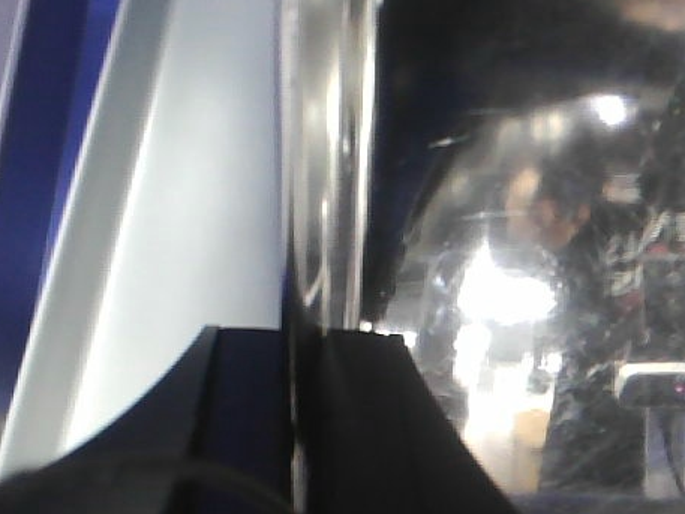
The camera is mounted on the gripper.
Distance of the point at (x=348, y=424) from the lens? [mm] Roughly 84 millimetres.
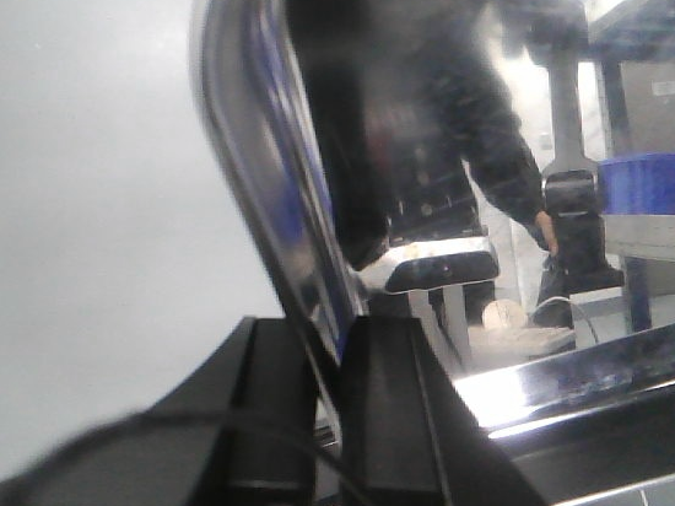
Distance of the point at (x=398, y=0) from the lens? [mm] Roughly 166 millimetres.
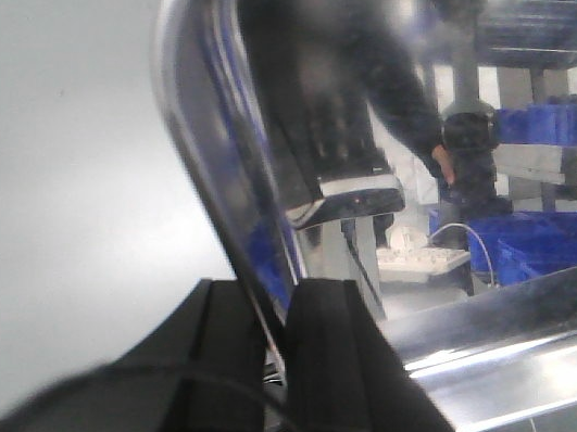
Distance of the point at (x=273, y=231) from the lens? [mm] Roughly 164 millimetres.
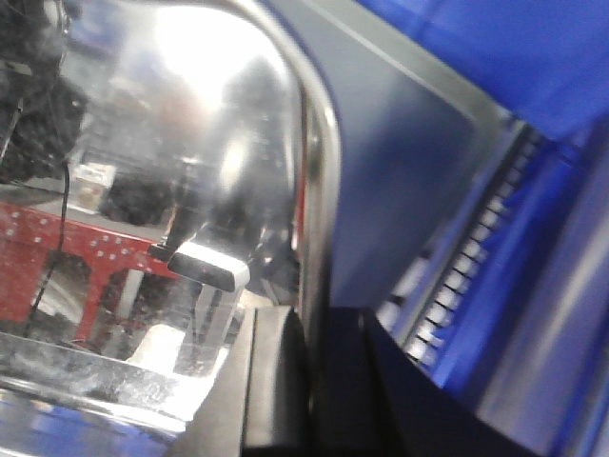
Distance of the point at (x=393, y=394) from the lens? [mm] Roughly 79 millimetres.
